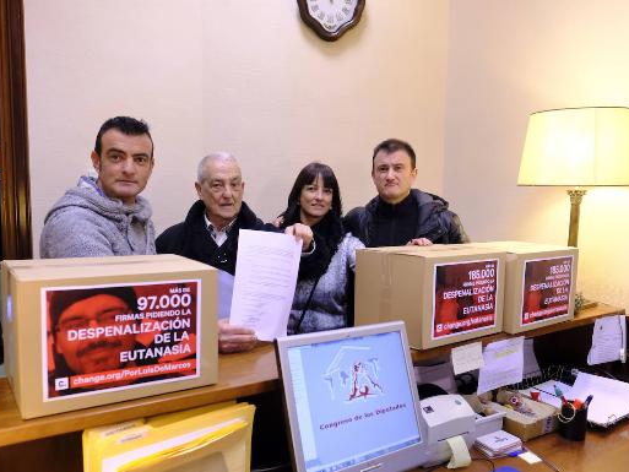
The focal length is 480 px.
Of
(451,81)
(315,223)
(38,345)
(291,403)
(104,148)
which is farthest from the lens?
(451,81)

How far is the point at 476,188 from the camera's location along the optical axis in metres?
2.41

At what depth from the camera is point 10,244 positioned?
168cm

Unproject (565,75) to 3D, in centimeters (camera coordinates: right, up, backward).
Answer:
(104, 66, -195)

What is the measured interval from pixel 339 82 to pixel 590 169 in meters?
1.18

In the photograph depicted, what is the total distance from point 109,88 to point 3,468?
132cm

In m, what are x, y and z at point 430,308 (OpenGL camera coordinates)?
(0.27, -0.16, -1.09)

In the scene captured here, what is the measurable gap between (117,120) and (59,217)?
0.33m

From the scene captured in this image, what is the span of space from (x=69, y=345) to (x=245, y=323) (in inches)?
17.1

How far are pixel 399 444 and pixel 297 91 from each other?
5.31ft

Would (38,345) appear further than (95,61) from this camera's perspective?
No

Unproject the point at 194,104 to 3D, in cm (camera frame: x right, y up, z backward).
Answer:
(-48, 52, -194)

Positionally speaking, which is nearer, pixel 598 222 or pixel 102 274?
pixel 102 274

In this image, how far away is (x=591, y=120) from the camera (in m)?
1.60

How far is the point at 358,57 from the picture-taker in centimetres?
233

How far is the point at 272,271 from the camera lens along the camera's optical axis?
3.58 ft

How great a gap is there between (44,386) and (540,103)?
2084 millimetres

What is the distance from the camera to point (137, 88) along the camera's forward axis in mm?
1817

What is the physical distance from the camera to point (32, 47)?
1635mm

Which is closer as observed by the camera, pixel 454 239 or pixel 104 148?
pixel 104 148

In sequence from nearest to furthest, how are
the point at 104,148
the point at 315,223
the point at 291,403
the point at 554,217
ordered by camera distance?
the point at 291,403 → the point at 104,148 → the point at 315,223 → the point at 554,217

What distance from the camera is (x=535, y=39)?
2091 mm

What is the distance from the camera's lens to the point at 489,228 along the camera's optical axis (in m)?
2.33
